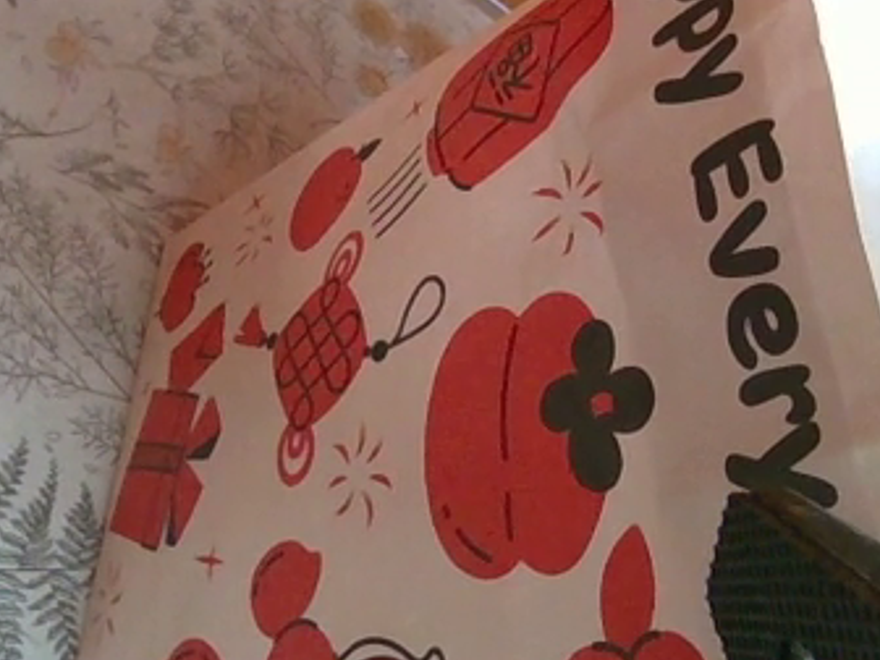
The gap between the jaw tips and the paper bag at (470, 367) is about 12.3 cm.
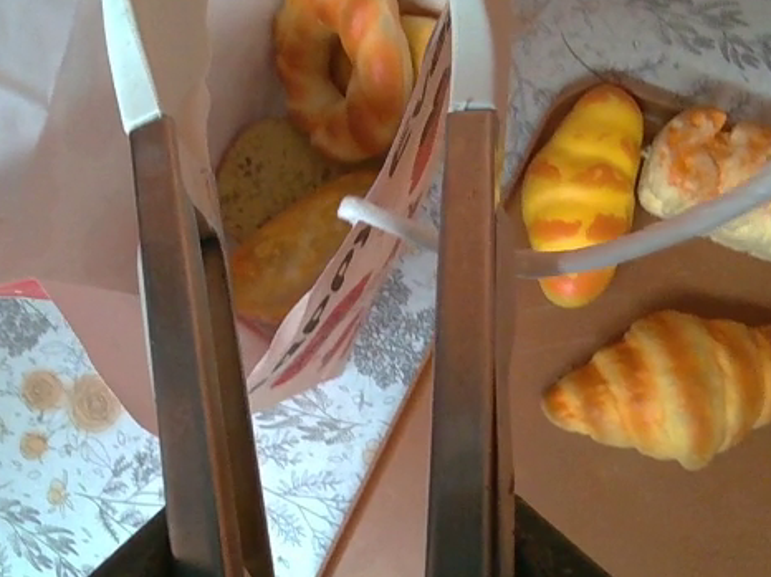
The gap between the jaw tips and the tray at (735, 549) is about 36.0 cm.
